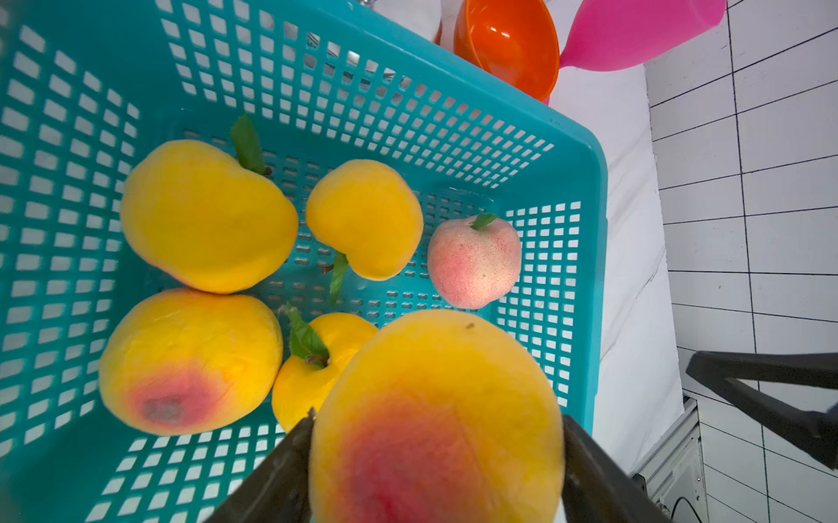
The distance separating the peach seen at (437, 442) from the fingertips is 0.035 m.
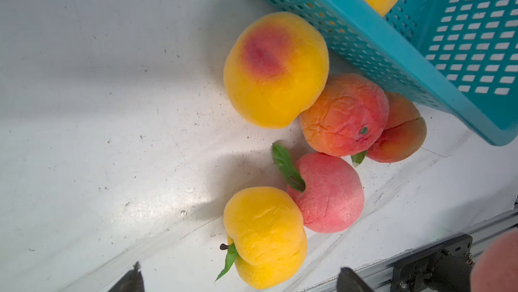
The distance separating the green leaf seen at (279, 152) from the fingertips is 0.154 m.
